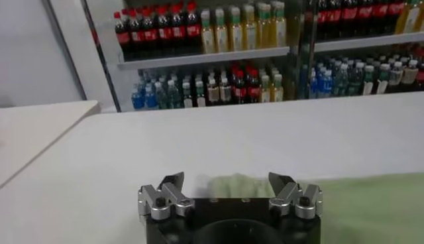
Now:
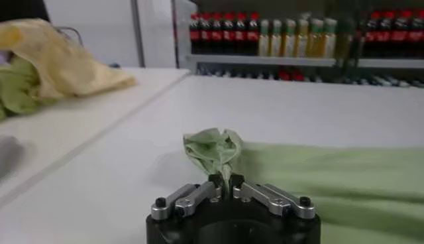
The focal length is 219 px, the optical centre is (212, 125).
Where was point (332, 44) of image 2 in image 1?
[282, 30]
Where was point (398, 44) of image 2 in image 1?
[350, 22]
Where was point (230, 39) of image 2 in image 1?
[167, 37]
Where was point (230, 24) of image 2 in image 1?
[165, 20]
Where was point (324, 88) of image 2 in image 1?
[288, 113]
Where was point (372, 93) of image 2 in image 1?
[356, 113]
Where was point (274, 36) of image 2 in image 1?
[218, 28]
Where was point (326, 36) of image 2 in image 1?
[276, 21]
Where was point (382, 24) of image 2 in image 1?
[332, 2]
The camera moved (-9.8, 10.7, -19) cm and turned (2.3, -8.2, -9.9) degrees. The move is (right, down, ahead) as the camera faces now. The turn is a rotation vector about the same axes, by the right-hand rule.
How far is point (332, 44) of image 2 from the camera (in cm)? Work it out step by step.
Same point in image 1: (282, 30)
Lens distortion: small
Corrected for the turn = (282, 30) rotated by (-2.3, 8.2, 9.9) degrees = (333, 51)
Parallax in y = 51 - 44 = 7 px, too small to triangulate
Depth by eye ≈ 119.0 cm
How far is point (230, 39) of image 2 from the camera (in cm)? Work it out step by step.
Same point in image 1: (167, 37)
Lens distortion: small
Corrected for the turn = (167, 37) rotated by (-2.3, 8.2, 9.9) degrees = (214, 45)
Parallax in x = 214 - 230 = -16 px
Pixels from centre = 214 - 212 = 2 px
Depth = (focal length * move right - pixels from centre * move ahead) / parallax = (219 * (-9.8) - 2 * (-19)) / (-16) = (-2146.2 - (-38)) / (-16) = -2108.2 / (-16) = 131.8 cm
